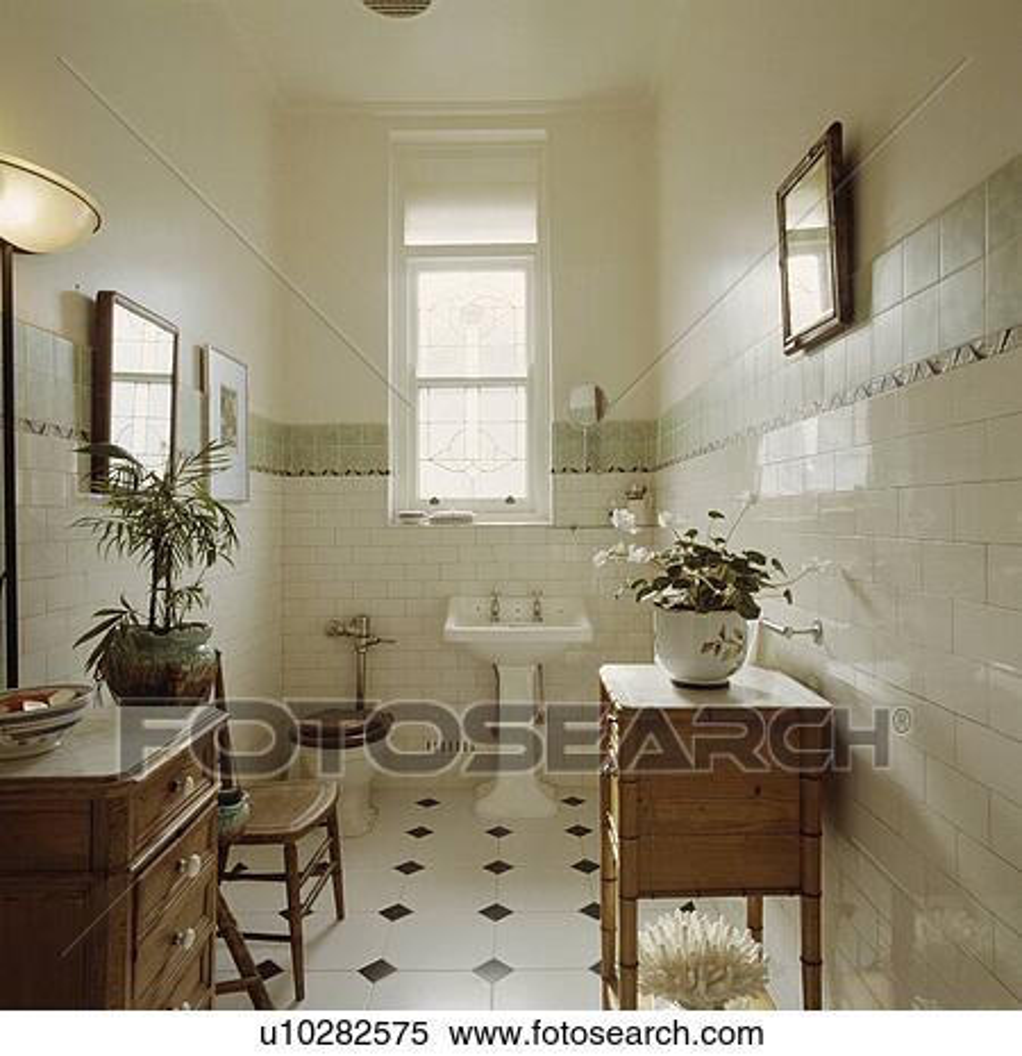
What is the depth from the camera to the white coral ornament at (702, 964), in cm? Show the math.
Edges: (638, 961), (766, 961)
Physical size across the view: about 27.6 cm
Size in pixels = 766 - 638 = 128 px
Focal length: about 720 px
Depth = focal length * physical size / size in pixels = 720 * 27.6 / 128 = 155.2 cm
